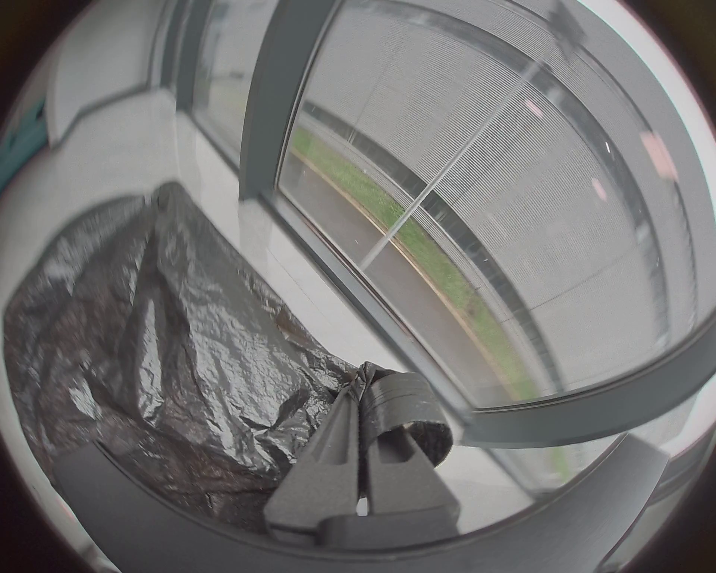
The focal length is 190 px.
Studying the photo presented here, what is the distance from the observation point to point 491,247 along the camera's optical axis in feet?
1.414

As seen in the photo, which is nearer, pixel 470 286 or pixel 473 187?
pixel 473 187

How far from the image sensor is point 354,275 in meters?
0.732

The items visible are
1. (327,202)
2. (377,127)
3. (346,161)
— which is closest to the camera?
(377,127)

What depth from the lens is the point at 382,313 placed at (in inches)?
28.25

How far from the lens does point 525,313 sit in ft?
1.448

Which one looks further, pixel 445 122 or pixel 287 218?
pixel 287 218

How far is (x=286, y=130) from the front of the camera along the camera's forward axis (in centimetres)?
56.9

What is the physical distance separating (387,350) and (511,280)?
48.0 cm

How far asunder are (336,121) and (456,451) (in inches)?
52.14

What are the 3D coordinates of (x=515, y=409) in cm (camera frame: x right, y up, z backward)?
(63.8, -49.5, -57.5)

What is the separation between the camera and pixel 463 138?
0.347 m

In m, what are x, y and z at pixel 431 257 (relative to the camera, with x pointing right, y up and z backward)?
(0.213, 0.088, -0.544)

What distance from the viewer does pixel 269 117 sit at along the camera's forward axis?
0.504m

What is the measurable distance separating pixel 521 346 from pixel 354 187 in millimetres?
736

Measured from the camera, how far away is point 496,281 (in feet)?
1.517

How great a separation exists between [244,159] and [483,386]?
1.295 m

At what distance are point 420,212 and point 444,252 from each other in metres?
0.129

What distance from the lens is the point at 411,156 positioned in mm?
432

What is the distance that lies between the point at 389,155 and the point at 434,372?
0.771 meters

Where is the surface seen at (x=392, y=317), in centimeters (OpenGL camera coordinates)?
(13.0, -11.3, -73.0)

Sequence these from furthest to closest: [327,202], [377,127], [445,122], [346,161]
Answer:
1. [327,202]
2. [346,161]
3. [377,127]
4. [445,122]

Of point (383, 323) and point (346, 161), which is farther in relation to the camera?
point (383, 323)
